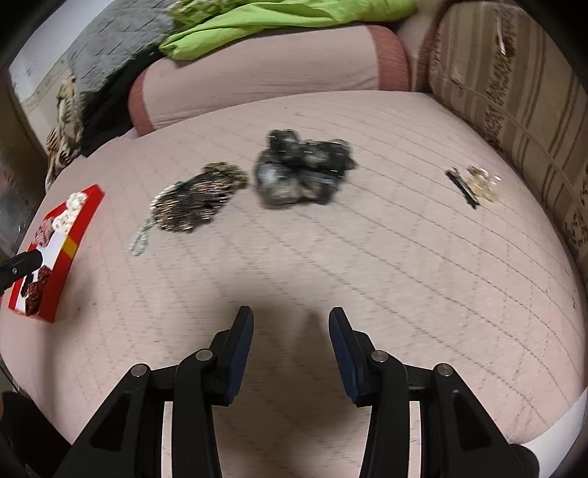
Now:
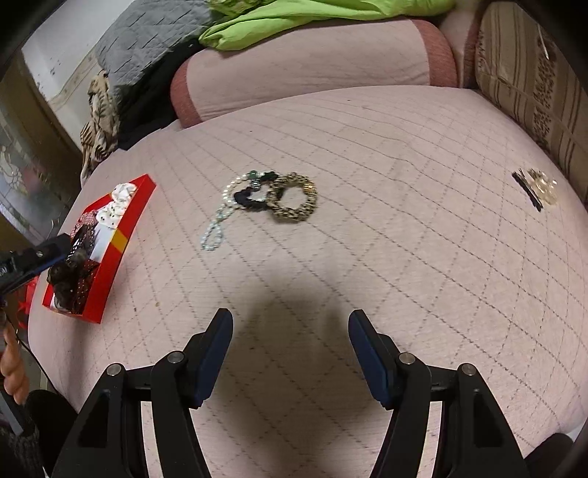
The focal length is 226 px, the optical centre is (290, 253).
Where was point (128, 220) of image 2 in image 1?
[78, 227]
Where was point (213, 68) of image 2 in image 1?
[167, 77]
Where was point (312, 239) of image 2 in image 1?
[215, 244]
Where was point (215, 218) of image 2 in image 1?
[143, 226]
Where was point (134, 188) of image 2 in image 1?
[85, 197]
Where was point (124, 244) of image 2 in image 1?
[74, 250]
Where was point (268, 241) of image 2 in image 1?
[179, 247]
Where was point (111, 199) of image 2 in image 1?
[66, 208]
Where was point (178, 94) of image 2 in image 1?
[135, 103]
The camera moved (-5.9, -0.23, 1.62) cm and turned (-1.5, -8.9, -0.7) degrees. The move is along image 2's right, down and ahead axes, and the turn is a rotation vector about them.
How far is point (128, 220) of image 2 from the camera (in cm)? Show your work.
In image 1: (78, 227)
Lens distortion: too large to triangulate
Estimated depth: about 28.0 cm
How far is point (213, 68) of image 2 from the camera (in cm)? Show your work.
In image 1: (167, 77)
Lens distortion: too large to triangulate
Estimated depth: about 41.1 cm
